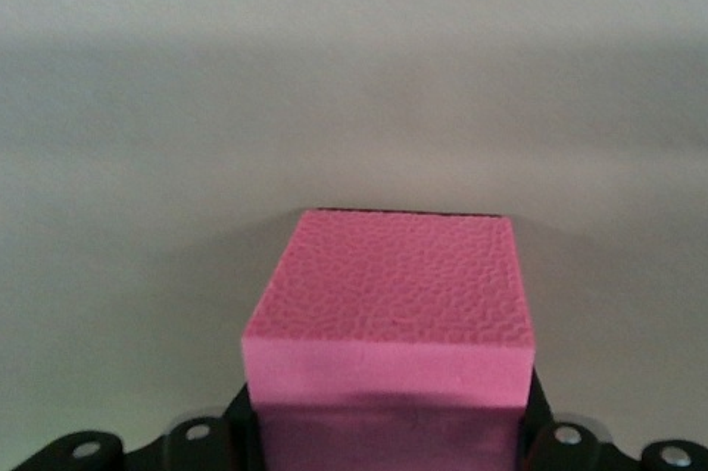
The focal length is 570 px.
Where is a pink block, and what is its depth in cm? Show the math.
Location: (389, 340)
Endpoints: (246, 369), (532, 369)
Span in the image = 532 - 246 = 286 px
Real span ~ 5.8 cm
Depth = focal length * real span / span in the image = 570 * 5.8 / 286 = 11.6 cm
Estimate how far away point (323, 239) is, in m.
0.149
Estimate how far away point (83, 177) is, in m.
0.167
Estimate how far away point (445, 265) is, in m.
0.139
